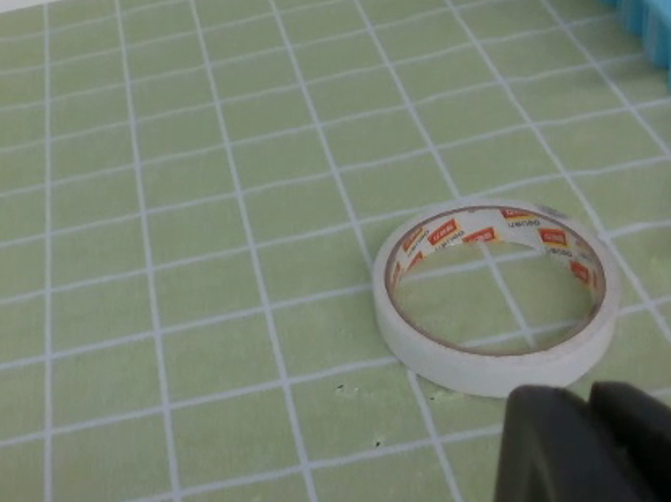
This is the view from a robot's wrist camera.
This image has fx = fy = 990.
width check, the white tape roll at [470, 371] vs 7cm: is it wider
A. Yes B. No
-> A
Tell me how far into the scene the white tape roll at [470, 371] sits, measured from the camera.
A. 37.7cm B. 61.4cm
-> A
